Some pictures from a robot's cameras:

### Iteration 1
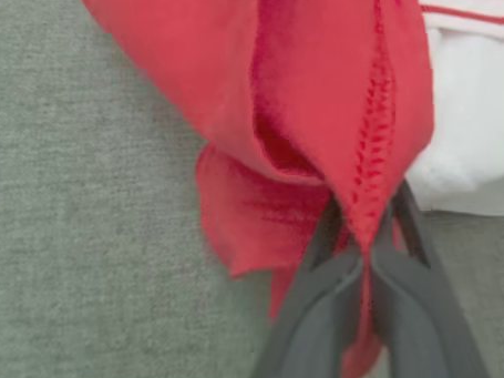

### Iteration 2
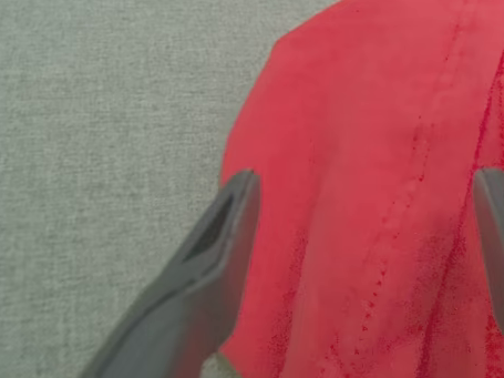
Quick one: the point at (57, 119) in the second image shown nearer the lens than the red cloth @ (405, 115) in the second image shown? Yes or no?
No
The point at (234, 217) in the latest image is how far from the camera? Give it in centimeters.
Roughly 9.9 centimeters.
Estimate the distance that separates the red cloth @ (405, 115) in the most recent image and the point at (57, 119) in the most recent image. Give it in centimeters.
Approximately 12.3 centimeters.
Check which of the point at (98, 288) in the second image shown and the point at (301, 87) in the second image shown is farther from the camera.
The farther one is the point at (301, 87) in the second image shown.
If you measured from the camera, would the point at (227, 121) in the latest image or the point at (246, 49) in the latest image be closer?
The point at (227, 121) in the latest image is nearer the lens.
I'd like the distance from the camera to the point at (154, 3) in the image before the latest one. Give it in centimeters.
13.9 centimeters or so.
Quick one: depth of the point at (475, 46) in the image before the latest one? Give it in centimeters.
Roughly 12.8 centimeters from the viewpoint.
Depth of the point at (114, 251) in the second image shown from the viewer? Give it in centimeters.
Around 16.9 centimeters.
